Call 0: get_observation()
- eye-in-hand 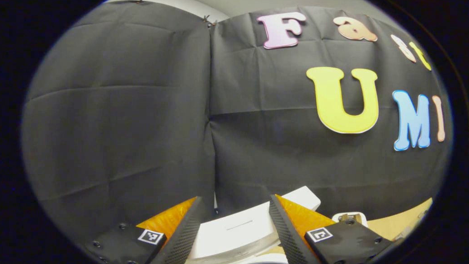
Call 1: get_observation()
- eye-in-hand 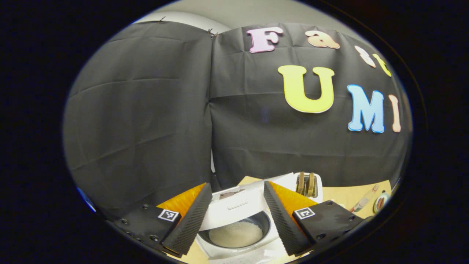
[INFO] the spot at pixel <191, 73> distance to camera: 708mm
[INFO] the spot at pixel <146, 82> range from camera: 471mm
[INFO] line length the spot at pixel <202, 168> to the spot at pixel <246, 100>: 691mm
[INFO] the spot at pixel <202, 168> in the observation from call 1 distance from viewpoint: 896mm
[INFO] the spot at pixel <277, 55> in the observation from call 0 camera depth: 611mm
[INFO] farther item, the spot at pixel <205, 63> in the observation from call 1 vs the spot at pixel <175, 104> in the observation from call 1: the spot at pixel <205, 63> in the observation from call 1
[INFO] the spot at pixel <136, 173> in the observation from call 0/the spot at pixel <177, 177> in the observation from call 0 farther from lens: the spot at pixel <177, 177> in the observation from call 0
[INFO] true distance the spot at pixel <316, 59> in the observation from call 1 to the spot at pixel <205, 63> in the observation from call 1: 833mm
